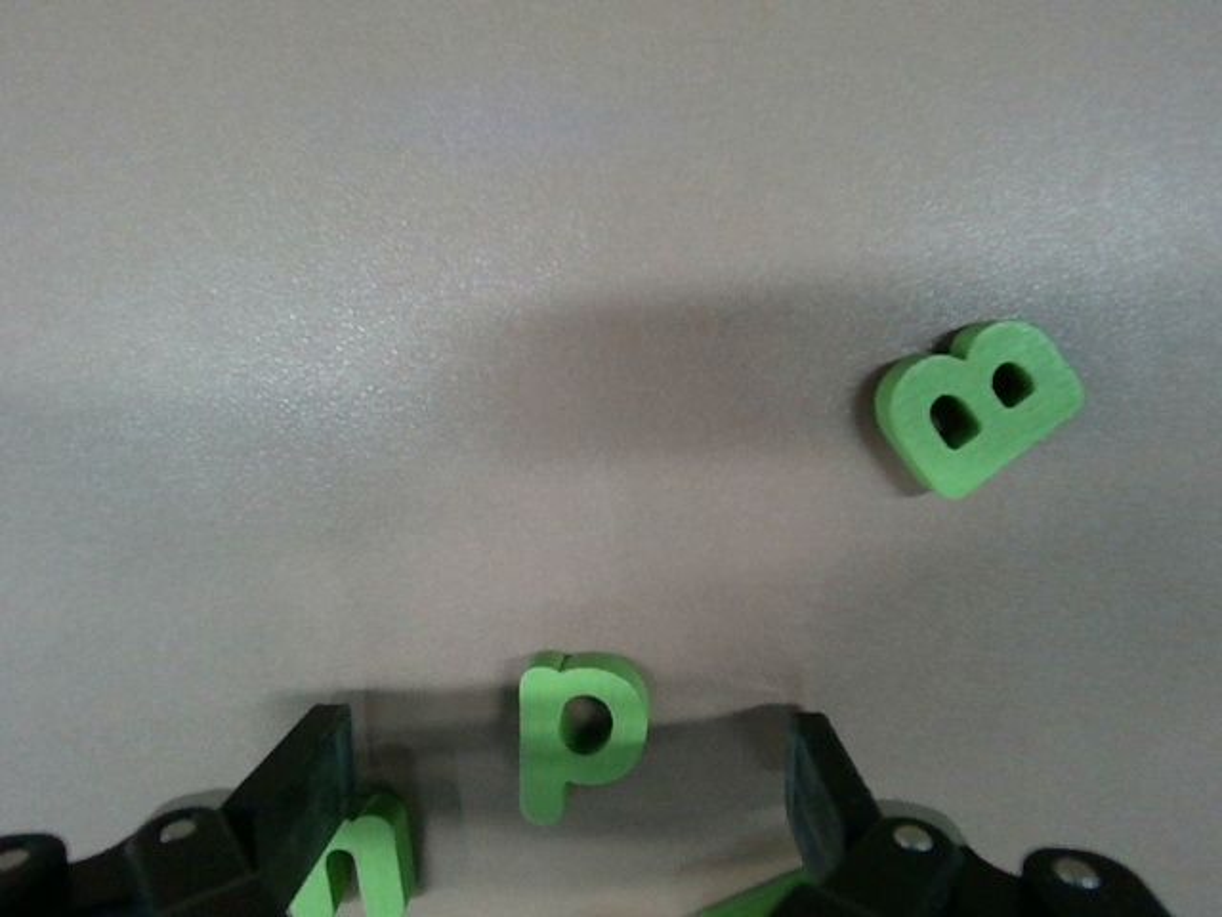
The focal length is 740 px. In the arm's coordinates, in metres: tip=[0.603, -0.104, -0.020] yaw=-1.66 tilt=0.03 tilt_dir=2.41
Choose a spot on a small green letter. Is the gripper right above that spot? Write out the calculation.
Small green letter: pixel (566, 753)
Going straight down, the gripper lands at: (570, 746)
Gap right in the image ≈ 0.001 m
Gap up in the image ≈ 0.009 m
Image right, in the arm's axes = (cos(yaw), sin(yaw)) = (cos(-1.66), sin(-1.66)) = (-0.089, -0.996)
Image up, in the arm's axes = (-sin(yaw), cos(yaw)) = (0.996, -0.089)
Move = gap right · image right + gap up · image up = 0.001 · (-0.089, -0.996) + 0.009 · (0.996, -0.089) = (0.009, -0.002) m
New position = tip + move = (0.603, -0.104) + (0.009, -0.002) = (0.612, -0.106) m
Length of the move = √(0.009² + (-0.002)²) = 0.009 m
Lined up (within 0.02 m)? 0.009 < 0.02, so yes
